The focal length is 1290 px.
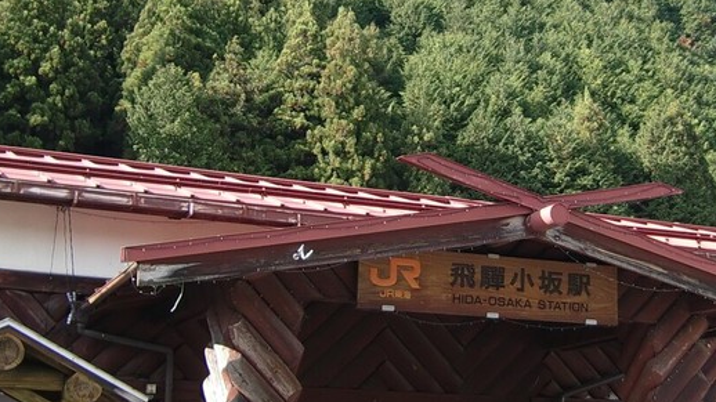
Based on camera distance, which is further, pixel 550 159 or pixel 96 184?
pixel 550 159

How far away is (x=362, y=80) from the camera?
36.4m

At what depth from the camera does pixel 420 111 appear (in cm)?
3980

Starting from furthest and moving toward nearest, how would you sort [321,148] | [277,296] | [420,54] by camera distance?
1. [420,54]
2. [321,148]
3. [277,296]

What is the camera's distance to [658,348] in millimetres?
10746

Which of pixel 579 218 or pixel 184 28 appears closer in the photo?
pixel 579 218

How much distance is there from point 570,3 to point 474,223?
60454 mm

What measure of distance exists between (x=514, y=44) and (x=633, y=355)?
46.0 metres

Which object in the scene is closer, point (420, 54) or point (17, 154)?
point (17, 154)

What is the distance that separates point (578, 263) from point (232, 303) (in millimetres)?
2960

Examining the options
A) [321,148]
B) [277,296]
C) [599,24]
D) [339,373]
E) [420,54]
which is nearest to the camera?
[277,296]

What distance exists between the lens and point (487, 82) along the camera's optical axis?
4536 cm

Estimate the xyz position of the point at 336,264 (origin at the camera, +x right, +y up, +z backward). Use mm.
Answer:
(-154, -476, -9652)

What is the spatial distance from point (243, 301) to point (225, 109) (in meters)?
26.4

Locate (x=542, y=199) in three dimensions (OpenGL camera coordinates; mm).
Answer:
(1482, 12, -10267)

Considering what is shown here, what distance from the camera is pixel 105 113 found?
123 feet

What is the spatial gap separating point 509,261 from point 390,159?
81.6 feet

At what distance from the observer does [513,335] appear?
12.8m

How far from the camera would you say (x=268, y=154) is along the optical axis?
34.7m

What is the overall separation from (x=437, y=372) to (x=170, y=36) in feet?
88.7

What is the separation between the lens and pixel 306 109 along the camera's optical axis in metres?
35.9

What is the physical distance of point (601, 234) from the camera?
33.3ft

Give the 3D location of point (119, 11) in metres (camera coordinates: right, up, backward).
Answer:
(-7.22, 5.75, -40.43)
